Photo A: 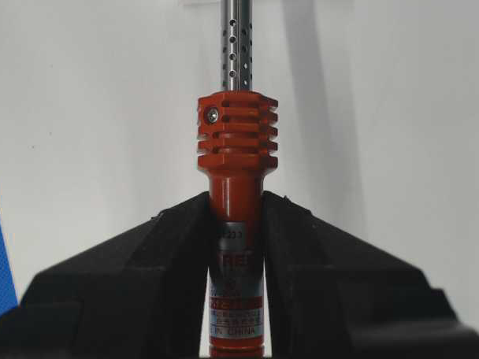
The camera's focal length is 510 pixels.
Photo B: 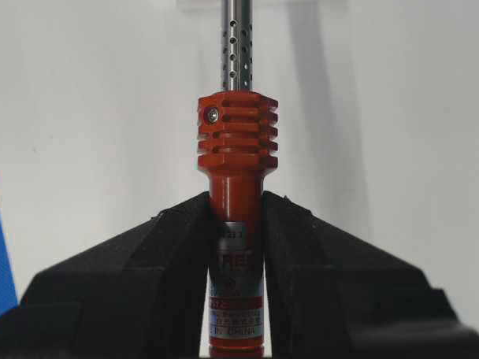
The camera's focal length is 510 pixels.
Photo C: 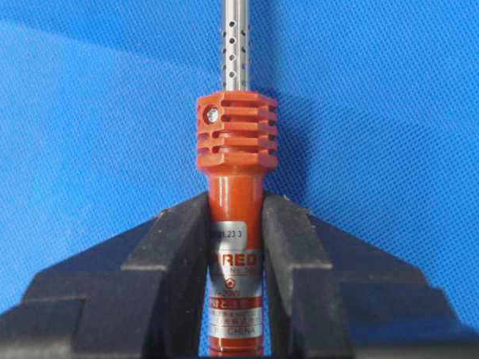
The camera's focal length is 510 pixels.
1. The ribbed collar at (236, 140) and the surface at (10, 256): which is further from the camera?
the surface at (10, 256)
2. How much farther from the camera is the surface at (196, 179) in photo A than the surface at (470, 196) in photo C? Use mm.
57 mm
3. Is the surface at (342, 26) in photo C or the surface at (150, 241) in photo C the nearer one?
the surface at (150, 241) in photo C
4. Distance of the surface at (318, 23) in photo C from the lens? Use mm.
about 165 mm
